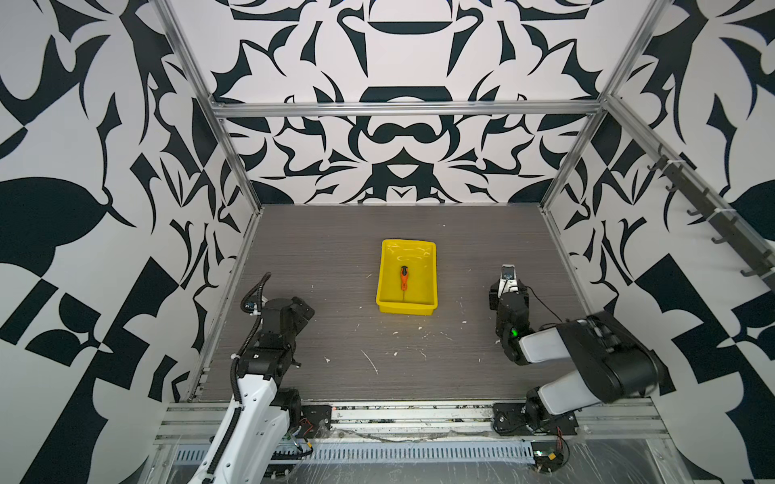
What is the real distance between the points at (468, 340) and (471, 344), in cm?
2.1
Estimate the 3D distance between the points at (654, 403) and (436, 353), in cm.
55.6
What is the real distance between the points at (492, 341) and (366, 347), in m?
0.365
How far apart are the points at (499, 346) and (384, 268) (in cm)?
40.6
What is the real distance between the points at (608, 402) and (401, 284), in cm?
61.5
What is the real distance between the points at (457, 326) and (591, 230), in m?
0.550
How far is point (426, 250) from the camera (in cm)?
105.8
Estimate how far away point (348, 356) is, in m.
0.861
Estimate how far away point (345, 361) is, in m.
0.852
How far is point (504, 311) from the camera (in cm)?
72.3
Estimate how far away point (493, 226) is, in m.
1.190
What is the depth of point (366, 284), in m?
1.031
